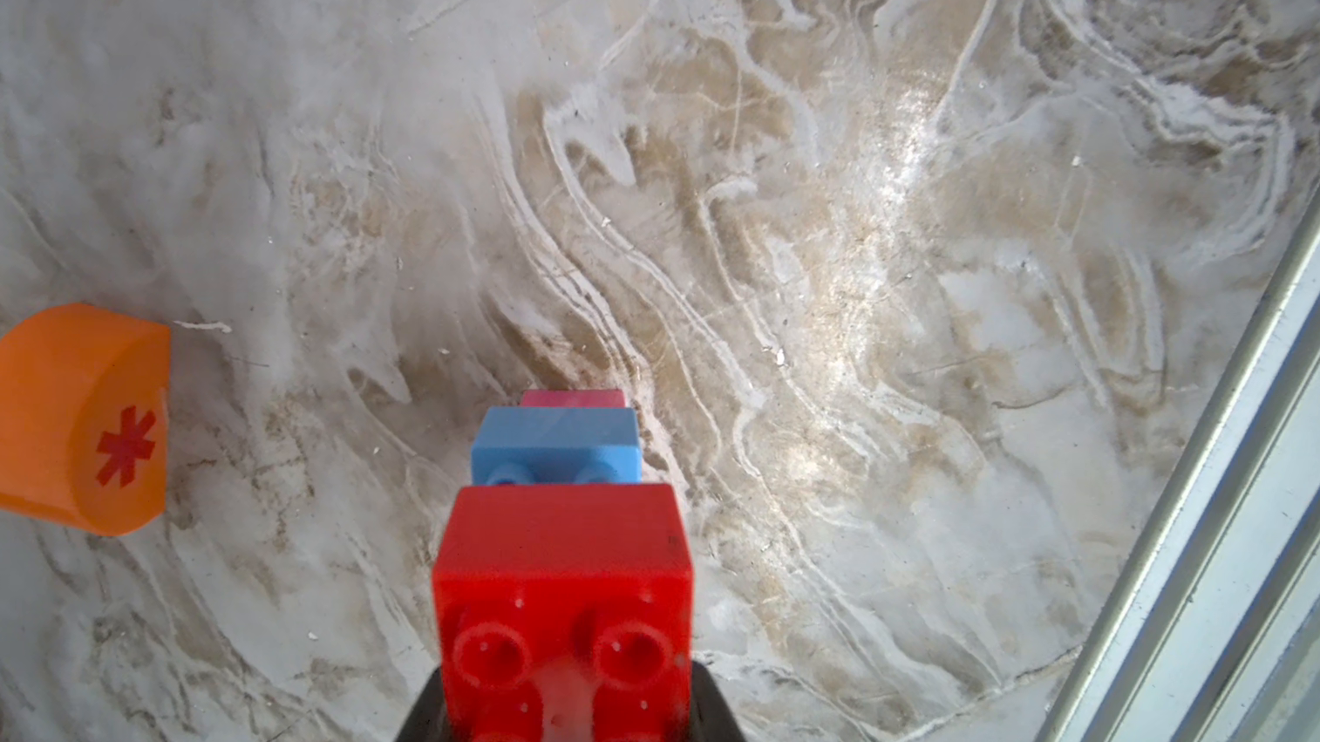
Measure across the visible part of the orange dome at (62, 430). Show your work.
Actual span ≈ 6.0 cm
Edge pixels: (59, 523), (67, 305)
Span in the image = √((67 − 59)² + (523 − 305)²) = 218 px
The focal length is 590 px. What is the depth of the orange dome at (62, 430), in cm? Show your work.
Distance from the camera = focal length × actual span ÷ span in the image = 590 × 6.0 ÷ 218 = 16.2 cm
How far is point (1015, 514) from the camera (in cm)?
19.0
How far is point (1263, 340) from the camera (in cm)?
17.2
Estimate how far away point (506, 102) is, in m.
0.16
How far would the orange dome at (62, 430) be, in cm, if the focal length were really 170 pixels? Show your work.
Distance from the camera = focal length × actual span ÷ span in the image = 170 × 6.0 ÷ 218 = 4.7 cm
